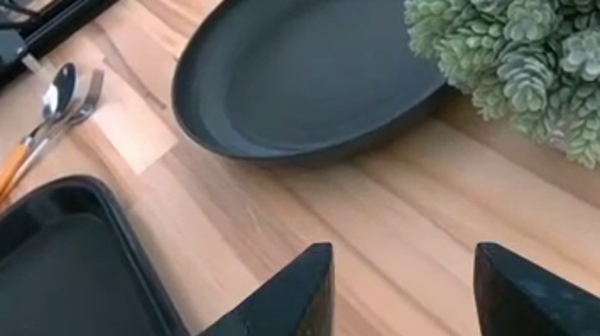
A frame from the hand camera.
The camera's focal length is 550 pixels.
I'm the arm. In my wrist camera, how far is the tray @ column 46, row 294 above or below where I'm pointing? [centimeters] It's 15.0 cm down.
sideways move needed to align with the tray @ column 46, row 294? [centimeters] Approximately 22.1 cm left.
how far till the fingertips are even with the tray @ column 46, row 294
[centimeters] 21.5 cm forward.
